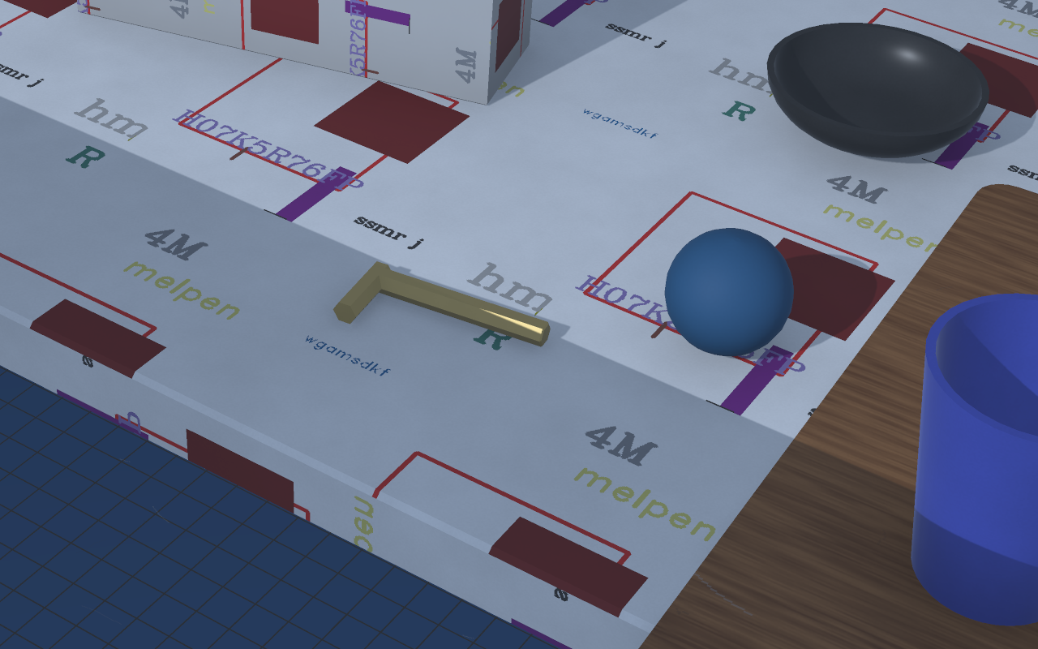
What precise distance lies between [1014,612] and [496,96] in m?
0.342

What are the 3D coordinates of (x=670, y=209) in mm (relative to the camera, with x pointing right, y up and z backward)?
(60, 46, -768)

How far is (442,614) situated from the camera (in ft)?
4.642

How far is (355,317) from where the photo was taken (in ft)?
2.279

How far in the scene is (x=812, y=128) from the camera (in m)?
0.789

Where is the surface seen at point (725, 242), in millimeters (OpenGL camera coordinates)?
(72, 28, -672)

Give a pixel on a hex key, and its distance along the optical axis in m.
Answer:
[439, 304], 0.701 m

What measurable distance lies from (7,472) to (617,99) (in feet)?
2.738

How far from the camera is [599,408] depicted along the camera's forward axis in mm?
668

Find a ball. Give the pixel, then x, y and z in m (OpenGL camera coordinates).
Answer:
[729,292], at (0.073, 0.011, -0.664)

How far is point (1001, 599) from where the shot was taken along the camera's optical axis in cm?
58.7

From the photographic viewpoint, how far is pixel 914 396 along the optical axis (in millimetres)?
682

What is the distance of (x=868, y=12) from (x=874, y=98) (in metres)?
0.087

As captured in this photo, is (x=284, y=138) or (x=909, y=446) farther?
(x=284, y=138)

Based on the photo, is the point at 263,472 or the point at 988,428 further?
the point at 263,472

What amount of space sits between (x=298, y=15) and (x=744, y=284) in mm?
264

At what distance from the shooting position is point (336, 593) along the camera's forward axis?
4.677 feet

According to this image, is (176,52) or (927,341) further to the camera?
(176,52)

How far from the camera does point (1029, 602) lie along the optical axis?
588mm
